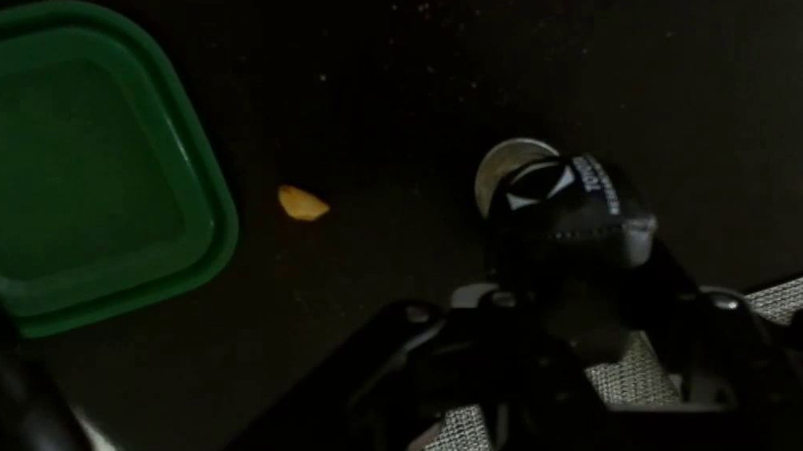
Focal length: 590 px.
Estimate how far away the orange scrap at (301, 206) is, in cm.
17.7
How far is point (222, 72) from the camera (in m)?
0.171
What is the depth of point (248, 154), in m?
0.180
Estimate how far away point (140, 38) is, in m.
0.160
